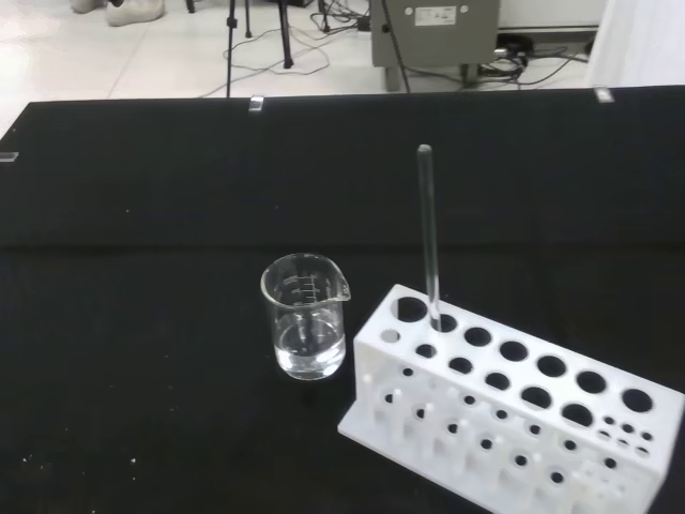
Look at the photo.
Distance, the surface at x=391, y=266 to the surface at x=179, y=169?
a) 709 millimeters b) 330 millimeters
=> b
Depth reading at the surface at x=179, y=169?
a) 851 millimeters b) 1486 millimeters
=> a
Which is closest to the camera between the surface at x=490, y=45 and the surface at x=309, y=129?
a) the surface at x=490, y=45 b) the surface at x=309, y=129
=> b
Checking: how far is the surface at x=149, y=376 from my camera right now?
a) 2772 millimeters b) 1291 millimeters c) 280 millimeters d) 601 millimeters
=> d
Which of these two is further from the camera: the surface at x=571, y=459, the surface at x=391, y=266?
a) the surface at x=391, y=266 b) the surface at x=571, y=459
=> a
